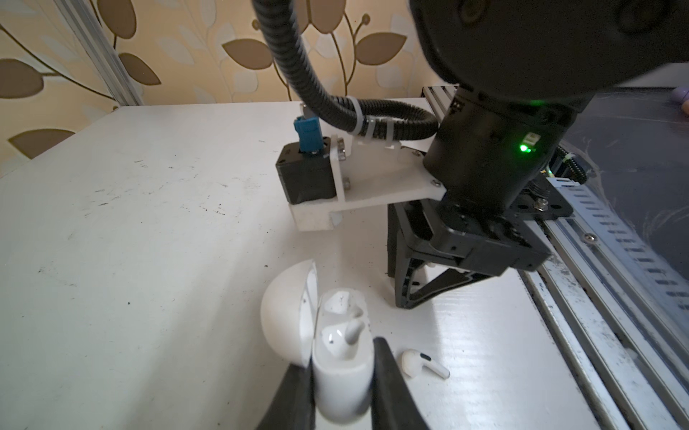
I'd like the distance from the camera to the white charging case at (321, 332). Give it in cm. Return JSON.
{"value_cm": 7.9}
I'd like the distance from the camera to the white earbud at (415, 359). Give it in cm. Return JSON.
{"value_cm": 17.1}
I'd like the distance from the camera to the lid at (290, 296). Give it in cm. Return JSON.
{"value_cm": 8.2}
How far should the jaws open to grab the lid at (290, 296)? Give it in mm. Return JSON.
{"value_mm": 19}
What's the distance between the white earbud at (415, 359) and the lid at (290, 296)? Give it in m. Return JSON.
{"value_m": 0.133}
